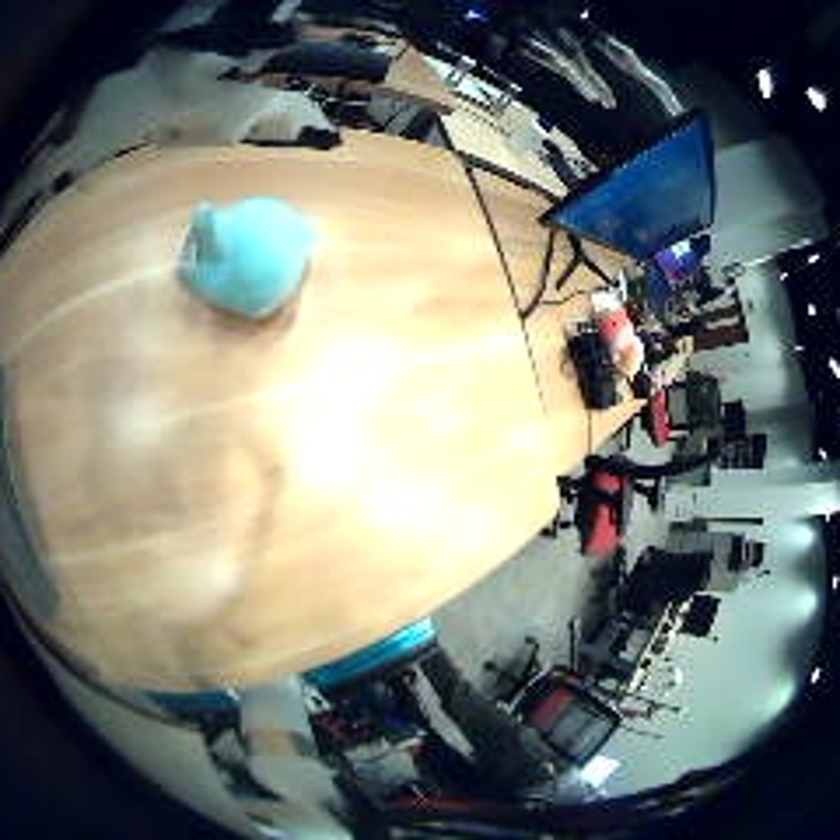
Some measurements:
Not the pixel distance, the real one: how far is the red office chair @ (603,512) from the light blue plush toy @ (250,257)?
That's roughly 135.5 cm.
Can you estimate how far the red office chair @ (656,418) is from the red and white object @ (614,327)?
166.4 cm or so.
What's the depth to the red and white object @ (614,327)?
The red and white object @ (614,327) sits about 61.2 cm away.
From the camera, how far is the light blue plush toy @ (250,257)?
That's 16.2 cm.
